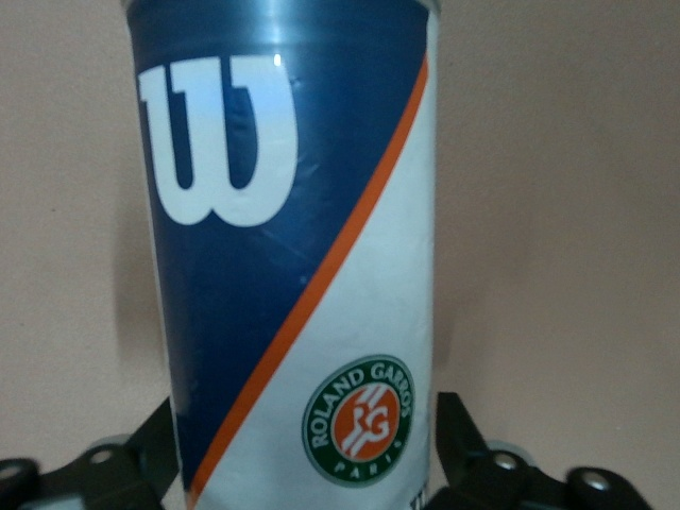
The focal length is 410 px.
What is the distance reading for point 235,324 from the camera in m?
0.083

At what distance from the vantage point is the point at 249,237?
7.9 centimetres

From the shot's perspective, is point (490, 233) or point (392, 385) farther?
point (490, 233)

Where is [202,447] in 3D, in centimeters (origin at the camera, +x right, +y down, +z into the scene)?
(-3.2, 4.3, 9.3)

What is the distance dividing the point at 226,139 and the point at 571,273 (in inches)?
5.89

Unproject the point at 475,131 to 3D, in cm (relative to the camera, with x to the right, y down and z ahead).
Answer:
(4.9, -4.8, 15.3)

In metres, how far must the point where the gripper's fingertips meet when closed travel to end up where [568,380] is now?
0.109

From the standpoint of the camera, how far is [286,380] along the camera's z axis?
0.276 ft

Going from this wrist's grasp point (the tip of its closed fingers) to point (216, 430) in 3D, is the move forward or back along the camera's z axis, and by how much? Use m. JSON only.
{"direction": "back", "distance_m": 0.074}

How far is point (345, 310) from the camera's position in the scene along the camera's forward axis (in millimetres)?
83

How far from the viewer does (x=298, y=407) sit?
3.35 inches

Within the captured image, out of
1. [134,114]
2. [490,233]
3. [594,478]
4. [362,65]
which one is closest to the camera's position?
[362,65]

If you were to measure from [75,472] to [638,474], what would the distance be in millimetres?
225

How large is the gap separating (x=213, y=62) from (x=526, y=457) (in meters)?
0.118

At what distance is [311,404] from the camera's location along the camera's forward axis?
0.280 ft

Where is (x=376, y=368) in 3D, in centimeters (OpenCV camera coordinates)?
(0.7, 2.3, 8.8)

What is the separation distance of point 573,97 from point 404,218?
115 millimetres

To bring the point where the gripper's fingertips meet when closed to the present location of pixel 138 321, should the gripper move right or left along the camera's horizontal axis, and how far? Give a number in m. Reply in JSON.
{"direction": "left", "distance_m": 0.066}

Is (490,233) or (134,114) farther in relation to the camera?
(490,233)

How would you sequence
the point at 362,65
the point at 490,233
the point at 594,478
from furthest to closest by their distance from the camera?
1. the point at 490,233
2. the point at 594,478
3. the point at 362,65

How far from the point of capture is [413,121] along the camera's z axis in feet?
0.275

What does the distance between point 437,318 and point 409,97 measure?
0.103 metres

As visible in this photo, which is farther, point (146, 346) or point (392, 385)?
point (146, 346)

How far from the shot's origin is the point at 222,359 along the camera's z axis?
85mm

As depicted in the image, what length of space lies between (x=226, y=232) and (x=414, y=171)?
1.58 inches

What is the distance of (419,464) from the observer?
10.3 centimetres

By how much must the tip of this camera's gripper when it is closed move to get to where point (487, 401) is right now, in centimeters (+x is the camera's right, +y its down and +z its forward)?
(7.1, -0.2, 0.9)
